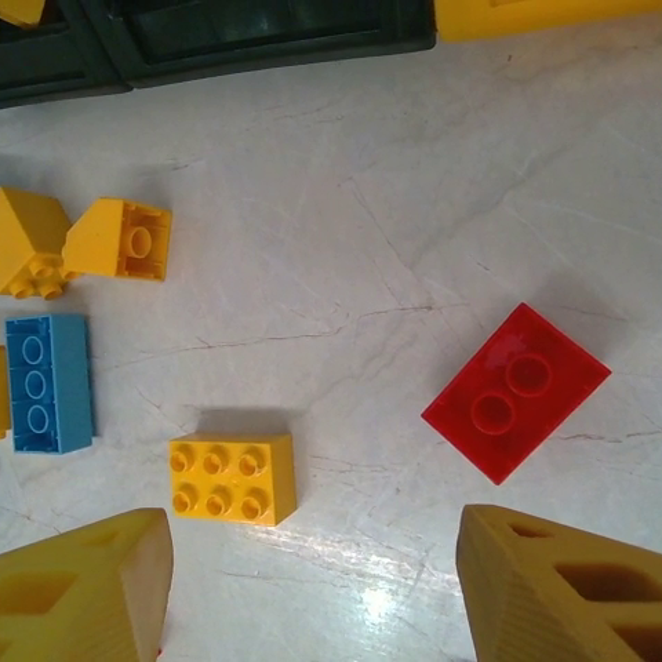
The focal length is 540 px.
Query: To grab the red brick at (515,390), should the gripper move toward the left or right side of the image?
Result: Right.
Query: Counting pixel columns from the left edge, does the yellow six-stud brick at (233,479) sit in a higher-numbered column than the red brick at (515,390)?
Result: No.
